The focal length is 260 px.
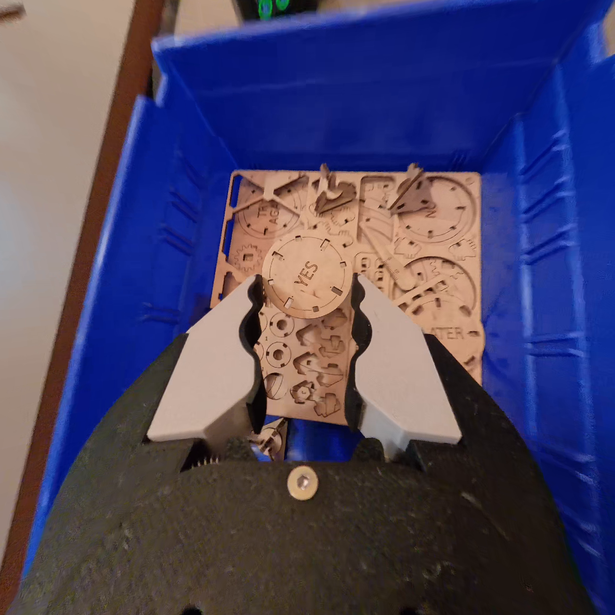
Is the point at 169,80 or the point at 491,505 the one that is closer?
the point at 491,505

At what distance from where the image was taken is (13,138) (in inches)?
10.26

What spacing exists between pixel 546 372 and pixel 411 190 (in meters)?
0.13

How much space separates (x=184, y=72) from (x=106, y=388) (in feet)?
0.59

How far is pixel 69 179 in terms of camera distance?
236 mm

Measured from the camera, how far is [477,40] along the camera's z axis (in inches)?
4.80

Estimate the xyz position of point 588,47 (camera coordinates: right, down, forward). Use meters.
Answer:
(0.119, -0.111, 0.110)

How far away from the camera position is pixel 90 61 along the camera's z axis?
10.27 inches

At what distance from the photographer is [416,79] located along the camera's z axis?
140 millimetres

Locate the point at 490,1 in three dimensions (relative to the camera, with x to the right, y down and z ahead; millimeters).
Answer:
(78, -129, 109)

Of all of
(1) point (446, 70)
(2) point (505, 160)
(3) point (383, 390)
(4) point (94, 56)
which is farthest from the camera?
(4) point (94, 56)

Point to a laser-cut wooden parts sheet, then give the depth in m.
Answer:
(432, 239), 0.186 m

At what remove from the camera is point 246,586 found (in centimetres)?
3.9

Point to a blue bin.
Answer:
[332, 116]

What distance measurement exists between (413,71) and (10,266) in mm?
345

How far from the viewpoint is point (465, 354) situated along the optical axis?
16.3 centimetres

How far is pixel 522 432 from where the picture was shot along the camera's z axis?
127 mm

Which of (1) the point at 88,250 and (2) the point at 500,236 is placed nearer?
(2) the point at 500,236

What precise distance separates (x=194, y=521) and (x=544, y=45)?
8.61 inches

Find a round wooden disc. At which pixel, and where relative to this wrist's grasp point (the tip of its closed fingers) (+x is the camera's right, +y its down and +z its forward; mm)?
(306, 273), offset (-1, -6, -2)
